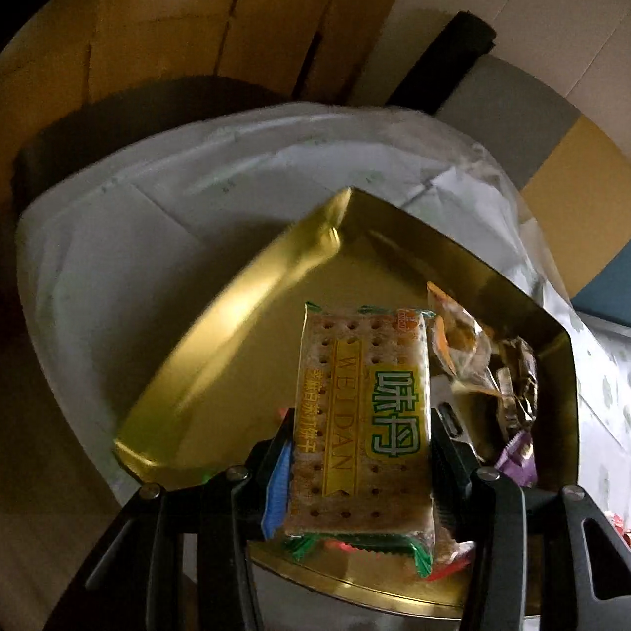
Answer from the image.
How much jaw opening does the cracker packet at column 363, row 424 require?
About 4.7 centimeters
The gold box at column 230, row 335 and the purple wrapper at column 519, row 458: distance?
About 21.8 centimeters
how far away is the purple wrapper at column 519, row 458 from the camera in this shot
About 18.2 centimeters
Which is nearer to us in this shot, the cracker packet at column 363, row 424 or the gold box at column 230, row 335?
The cracker packet
